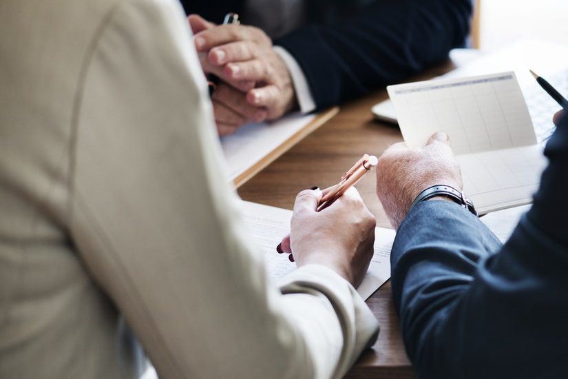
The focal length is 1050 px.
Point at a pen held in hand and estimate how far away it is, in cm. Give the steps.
Location: (339, 189)
Opposite edges: (278, 252), (372, 156)
Apparent span = √((372 − 278)² + (252 − 156)²) = 134 px
True span ≈ 14.1 cm
Distance from the camera = focal length × true span ÷ apparent span = 1050 × 14.1 ÷ 134 = 110.5 cm
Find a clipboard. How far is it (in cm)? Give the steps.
Location: (266, 143)
Opposite edges: (226, 165), (337, 107)
Apparent span = √((337 − 226)² + (165 − 107)²) = 125 px
True span ≈ 15.8 cm
Distance from the camera = focal length × true span ÷ apparent span = 1050 × 15.8 ÷ 125 = 132.7 cm
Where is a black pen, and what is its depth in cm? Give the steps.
Location: (226, 22)
Opposite edges: (208, 94), (233, 13)
Apparent span = √((233 − 208)² + (94 − 13)²) = 85 px
True span ≈ 11.2 cm
Distance from the camera = focal length × true span ÷ apparent span = 1050 × 11.2 ÷ 85 = 138.4 cm
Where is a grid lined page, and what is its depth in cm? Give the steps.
Location: (477, 133)
Opposite edges: (416, 83), (538, 185)
Apparent span = √((538 − 416)² + (185 − 83)²) = 159 px
True span ≈ 18.6 cm
Distance from the camera = focal length × true span ÷ apparent span = 1050 × 18.6 ÷ 159 = 122.8 cm
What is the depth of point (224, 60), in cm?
133.4
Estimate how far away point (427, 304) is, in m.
0.954
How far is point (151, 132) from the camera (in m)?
0.802
